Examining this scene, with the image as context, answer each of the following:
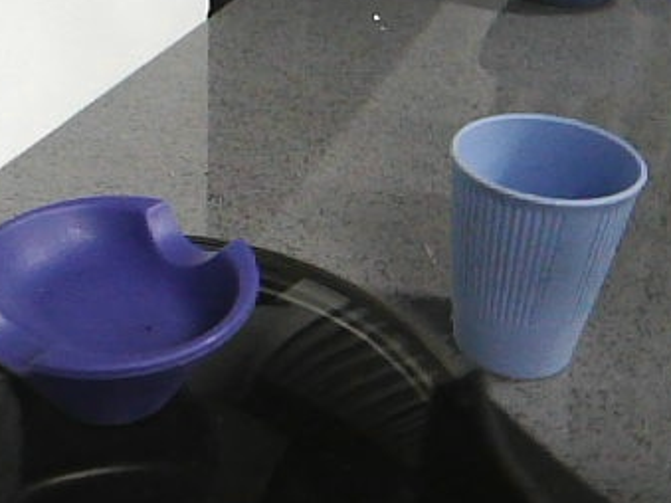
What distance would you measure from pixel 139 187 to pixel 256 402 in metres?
0.374

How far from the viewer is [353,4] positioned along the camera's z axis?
875mm

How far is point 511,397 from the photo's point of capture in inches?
18.35

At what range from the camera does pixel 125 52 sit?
711 millimetres

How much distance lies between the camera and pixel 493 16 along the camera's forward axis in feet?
2.867

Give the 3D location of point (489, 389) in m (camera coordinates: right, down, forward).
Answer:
(0.070, 0.063, 0.469)

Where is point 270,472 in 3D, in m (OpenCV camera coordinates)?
(-0.015, 0.048, 0.218)

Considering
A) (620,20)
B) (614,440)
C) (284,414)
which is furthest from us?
(620,20)

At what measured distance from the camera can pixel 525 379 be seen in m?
0.476

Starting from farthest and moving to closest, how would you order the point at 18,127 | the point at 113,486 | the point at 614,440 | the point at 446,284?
the point at 18,127 → the point at 446,284 → the point at 614,440 → the point at 113,486

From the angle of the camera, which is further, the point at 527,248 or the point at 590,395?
the point at 590,395

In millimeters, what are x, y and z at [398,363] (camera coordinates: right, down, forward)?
(16, 28, 255)

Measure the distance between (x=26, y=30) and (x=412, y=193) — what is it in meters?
0.260

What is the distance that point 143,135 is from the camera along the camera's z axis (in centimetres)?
63.9

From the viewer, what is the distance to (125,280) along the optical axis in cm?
21.5

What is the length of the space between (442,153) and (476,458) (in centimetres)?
56.9

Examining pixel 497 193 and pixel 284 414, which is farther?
pixel 497 193

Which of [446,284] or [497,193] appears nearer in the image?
[497,193]

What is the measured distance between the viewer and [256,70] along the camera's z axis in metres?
0.741

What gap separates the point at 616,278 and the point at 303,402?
355 mm

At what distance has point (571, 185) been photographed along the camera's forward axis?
18.50 inches

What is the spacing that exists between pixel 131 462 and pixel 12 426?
107mm

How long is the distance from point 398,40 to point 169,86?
0.211 m
